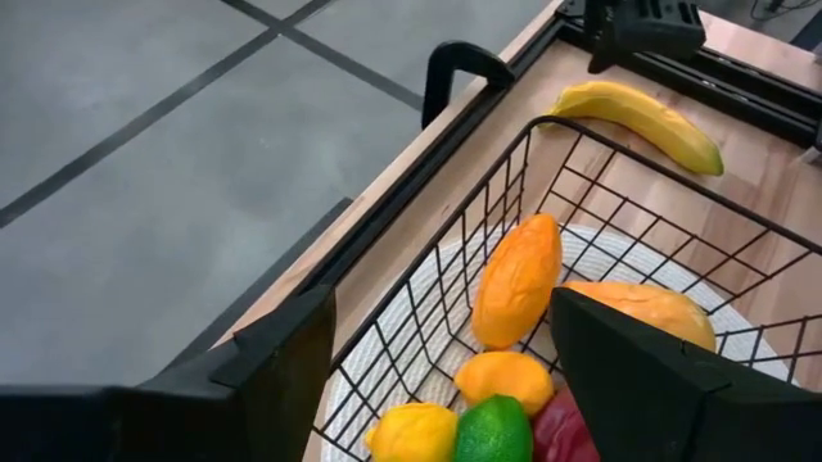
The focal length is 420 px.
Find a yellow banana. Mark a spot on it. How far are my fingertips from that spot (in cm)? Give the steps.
Where the fingertips would meet: pixel (452, 307), depth ≈ 11.0 cm
Yellow banana: pixel (609, 102), depth ≈ 44.2 cm
Forward = object depth − fingertip depth = 44.2 − 11.0 = 33.2 cm
Right of the fingertips ≈ 19.9 cm
Down from the fingertips ≈ -16.1 cm
Total distance = √(forward² + right² + down²) = √(33.2² + 19.9² + (-16.1)²) = 41.9 cm
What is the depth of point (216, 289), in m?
1.22
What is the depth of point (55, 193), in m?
1.35
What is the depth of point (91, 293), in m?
1.20
